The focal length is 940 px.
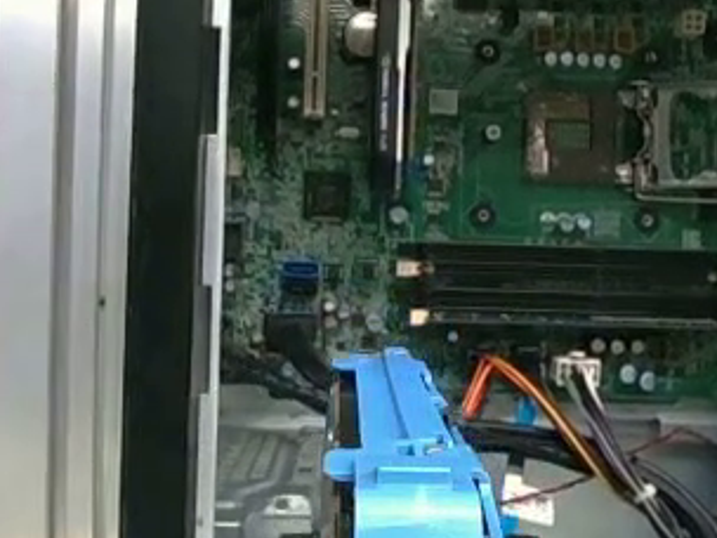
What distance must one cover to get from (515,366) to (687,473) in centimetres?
10.2

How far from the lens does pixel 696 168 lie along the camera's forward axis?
16.48 inches

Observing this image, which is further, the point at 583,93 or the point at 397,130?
the point at 583,93

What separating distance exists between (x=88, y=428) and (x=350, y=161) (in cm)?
17.6

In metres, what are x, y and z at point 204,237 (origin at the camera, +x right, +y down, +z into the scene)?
(-0.045, -0.010, 0.273)

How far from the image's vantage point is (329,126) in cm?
42.1

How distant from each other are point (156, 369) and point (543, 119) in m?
0.228

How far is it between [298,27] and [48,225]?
0.495 feet

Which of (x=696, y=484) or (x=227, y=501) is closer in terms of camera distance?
(x=227, y=501)

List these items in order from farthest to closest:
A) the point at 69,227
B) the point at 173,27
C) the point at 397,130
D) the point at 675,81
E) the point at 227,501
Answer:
1. the point at 69,227
2. the point at 675,81
3. the point at 397,130
4. the point at 227,501
5. the point at 173,27

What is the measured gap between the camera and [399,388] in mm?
188

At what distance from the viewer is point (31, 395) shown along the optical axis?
0.443 m

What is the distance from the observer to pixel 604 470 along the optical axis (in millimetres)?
374

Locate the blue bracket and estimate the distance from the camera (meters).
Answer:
(409,527), 0.127 meters

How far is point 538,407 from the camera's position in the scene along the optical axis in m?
0.382

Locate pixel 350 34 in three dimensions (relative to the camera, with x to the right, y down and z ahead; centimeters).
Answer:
(-0.4, -10.5, 41.4)

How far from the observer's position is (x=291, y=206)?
1.386ft

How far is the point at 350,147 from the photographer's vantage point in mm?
422
